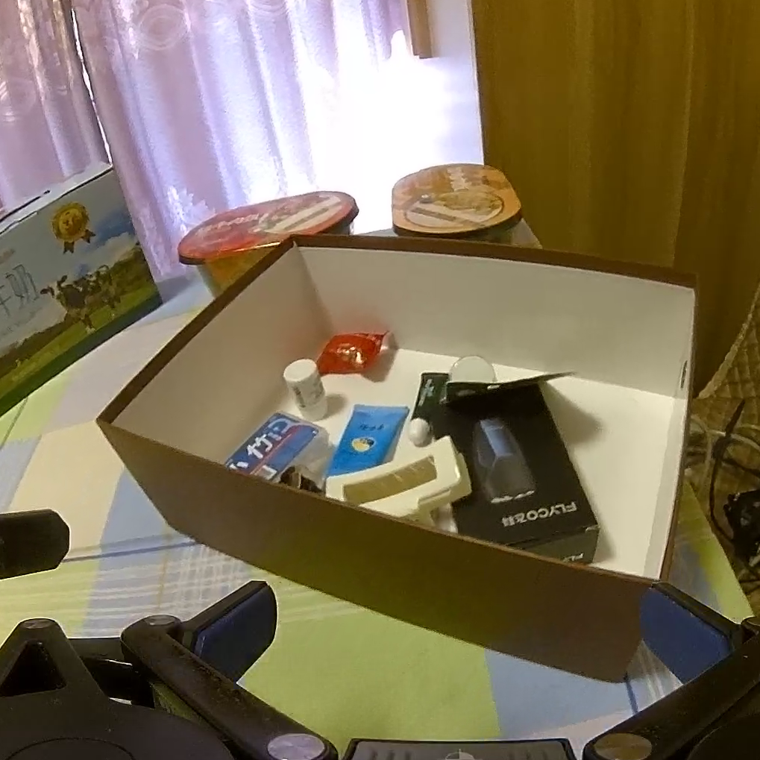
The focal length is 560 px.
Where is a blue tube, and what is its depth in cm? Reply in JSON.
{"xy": [371, 438], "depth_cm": 42.3}
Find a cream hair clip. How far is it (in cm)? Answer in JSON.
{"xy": [401, 486], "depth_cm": 33.4}
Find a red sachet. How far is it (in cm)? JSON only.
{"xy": [350, 350], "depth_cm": 47.4}
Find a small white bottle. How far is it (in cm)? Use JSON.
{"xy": [306, 385], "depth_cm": 42.6}
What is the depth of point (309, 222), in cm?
53.0
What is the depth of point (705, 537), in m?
0.346
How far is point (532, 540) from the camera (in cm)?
30.8
